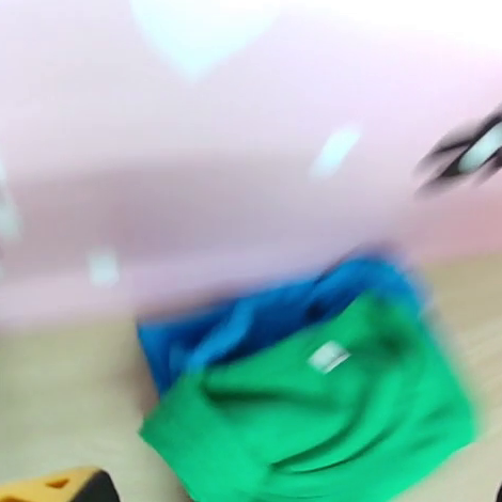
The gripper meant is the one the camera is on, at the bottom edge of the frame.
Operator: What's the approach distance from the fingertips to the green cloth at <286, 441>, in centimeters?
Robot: About 14.4 cm.
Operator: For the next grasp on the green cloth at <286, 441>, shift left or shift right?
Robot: Should be left.
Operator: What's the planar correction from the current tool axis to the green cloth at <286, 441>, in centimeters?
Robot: It's 1.2 cm left and 13.9 cm down in the gripper's frame.
